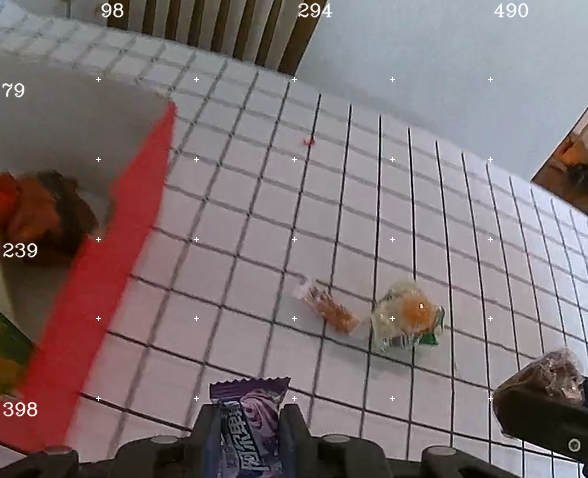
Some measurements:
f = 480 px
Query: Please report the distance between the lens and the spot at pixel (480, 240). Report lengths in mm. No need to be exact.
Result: 482 mm
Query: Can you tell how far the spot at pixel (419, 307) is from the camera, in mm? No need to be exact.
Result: 347 mm
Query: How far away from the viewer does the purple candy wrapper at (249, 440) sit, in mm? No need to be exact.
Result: 142 mm
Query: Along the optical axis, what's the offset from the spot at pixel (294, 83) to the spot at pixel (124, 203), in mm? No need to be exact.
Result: -305 mm
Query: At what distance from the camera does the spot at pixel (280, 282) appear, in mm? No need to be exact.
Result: 362 mm
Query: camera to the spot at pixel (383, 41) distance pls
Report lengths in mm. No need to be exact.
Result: 1127 mm
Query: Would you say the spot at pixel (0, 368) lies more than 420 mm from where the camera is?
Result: no
